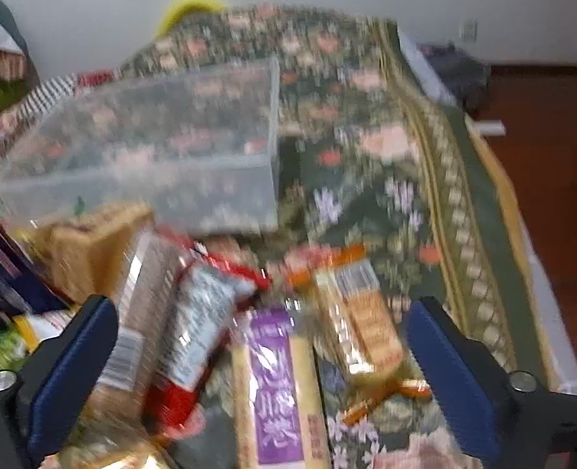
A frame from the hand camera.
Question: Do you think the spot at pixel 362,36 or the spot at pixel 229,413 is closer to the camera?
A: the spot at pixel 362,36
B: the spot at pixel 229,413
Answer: B

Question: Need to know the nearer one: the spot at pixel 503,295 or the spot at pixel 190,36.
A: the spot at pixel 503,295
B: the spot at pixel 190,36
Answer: A

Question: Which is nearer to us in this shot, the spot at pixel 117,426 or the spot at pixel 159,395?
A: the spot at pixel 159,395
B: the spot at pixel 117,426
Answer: B

